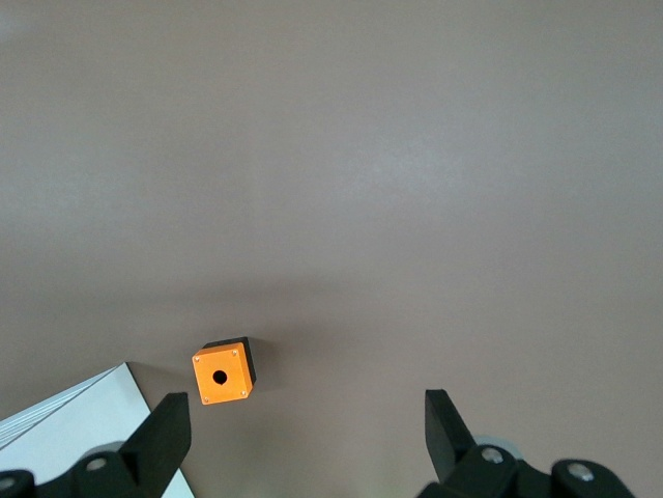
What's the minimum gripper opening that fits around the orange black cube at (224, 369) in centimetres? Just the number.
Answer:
8.7
